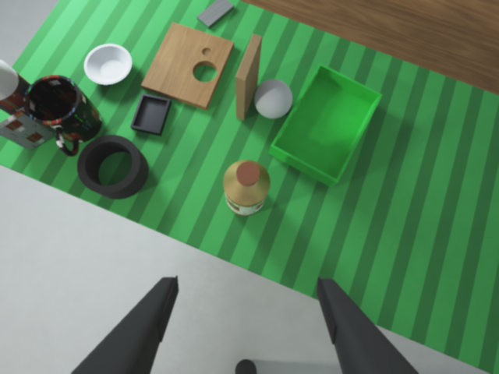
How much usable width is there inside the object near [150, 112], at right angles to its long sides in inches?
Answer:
1.8 inches
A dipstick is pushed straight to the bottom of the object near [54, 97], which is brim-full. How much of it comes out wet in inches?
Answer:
3.1 inches
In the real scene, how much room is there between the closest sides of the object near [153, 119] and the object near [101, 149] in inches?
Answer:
1.3 inches
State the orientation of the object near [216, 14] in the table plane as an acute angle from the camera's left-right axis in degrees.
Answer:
46°
